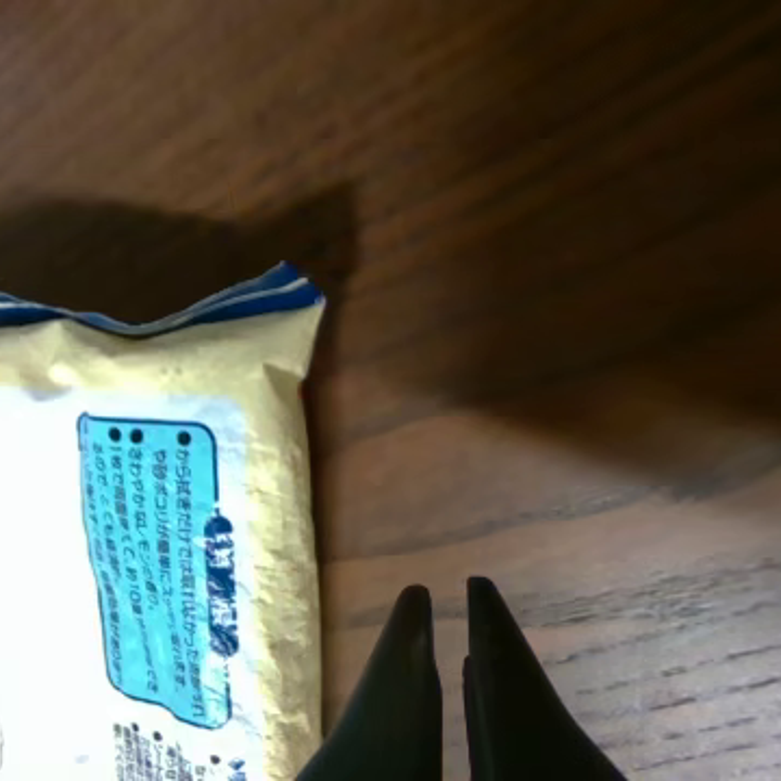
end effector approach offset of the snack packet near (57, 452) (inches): 1.7
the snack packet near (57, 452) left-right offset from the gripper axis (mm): 70 to the left
